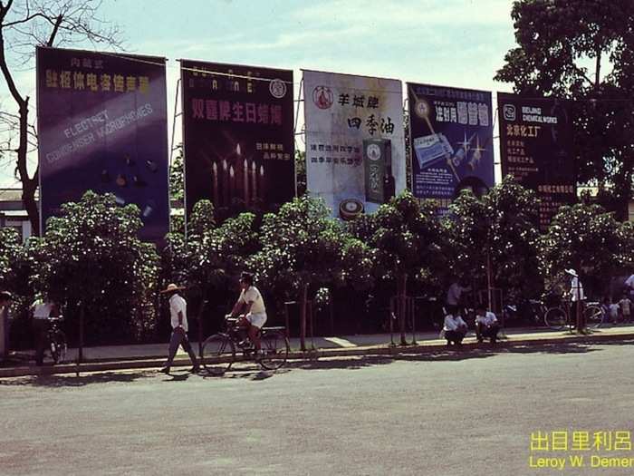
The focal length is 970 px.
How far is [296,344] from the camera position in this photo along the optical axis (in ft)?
79.4

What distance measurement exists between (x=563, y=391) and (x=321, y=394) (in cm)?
313

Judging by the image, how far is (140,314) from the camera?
81.4ft

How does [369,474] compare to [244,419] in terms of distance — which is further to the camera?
[244,419]

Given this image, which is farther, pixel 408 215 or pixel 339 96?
pixel 339 96

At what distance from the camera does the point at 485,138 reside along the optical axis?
31.6 metres

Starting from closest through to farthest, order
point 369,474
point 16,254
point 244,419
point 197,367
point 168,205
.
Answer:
point 369,474
point 244,419
point 197,367
point 16,254
point 168,205

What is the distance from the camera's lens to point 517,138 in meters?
32.0

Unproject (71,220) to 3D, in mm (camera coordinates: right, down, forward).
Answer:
(-4989, -349, 19625)

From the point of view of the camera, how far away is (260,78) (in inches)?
1081

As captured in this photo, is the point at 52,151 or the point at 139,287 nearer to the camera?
the point at 139,287

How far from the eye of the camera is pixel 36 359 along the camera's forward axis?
64.0 feet

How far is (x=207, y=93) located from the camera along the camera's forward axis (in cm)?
2667

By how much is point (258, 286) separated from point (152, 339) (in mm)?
4575

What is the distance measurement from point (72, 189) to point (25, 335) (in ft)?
12.6

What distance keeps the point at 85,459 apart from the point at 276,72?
2049cm

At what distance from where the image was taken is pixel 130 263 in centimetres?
1958

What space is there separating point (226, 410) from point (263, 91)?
678 inches

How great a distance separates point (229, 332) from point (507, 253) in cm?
1013

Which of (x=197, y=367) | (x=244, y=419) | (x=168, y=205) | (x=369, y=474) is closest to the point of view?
(x=369, y=474)

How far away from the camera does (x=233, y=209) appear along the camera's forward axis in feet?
88.1

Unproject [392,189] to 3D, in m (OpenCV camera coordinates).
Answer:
(2.32, -1.50, 29.62)

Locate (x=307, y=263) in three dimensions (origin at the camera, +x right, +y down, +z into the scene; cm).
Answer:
(-21, 57, 2183)
